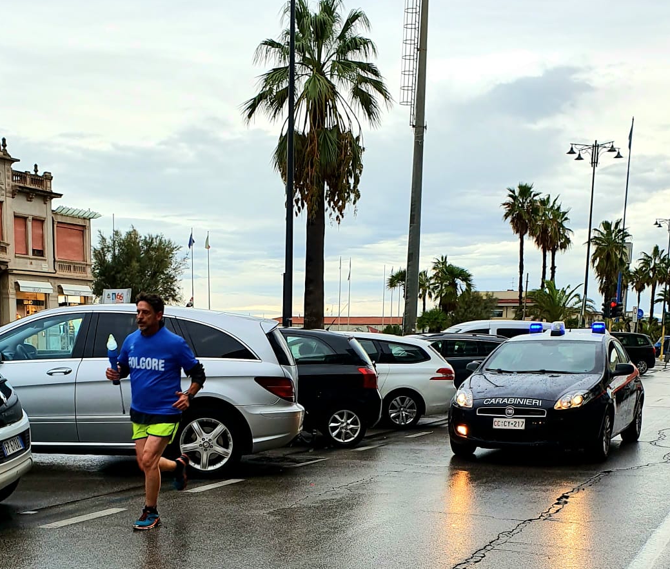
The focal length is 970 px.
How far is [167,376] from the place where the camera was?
7.41 metres

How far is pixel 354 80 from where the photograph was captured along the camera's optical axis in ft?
85.4

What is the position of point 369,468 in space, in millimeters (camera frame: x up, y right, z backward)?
(-2077, 392, -11015)

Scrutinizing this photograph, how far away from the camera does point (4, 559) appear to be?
6.36 metres

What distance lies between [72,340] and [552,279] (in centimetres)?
5289

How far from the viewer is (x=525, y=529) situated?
24.9 ft

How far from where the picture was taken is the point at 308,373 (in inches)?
505

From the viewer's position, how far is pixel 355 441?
1313 centimetres

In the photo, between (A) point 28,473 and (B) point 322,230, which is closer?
(A) point 28,473

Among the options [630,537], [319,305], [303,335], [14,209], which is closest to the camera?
[630,537]

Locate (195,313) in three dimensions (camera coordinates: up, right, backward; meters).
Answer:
(-0.31, -1.50, -10.32)

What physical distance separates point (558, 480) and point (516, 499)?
4.29 feet

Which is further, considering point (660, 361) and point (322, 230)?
point (660, 361)

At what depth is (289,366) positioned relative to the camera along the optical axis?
1026 cm

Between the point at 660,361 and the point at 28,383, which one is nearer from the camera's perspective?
the point at 28,383

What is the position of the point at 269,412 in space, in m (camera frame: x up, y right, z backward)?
(-1.30, -0.67, -9.87)

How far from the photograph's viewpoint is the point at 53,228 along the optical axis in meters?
55.2

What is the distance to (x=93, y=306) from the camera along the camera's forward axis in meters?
10.1

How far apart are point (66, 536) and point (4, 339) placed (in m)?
3.67

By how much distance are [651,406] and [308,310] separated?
29.0 feet

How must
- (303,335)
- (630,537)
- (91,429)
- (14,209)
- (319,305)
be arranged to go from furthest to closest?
1. (14,209)
2. (319,305)
3. (303,335)
4. (91,429)
5. (630,537)

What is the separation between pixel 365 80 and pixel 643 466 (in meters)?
17.0

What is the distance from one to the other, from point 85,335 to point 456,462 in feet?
14.8
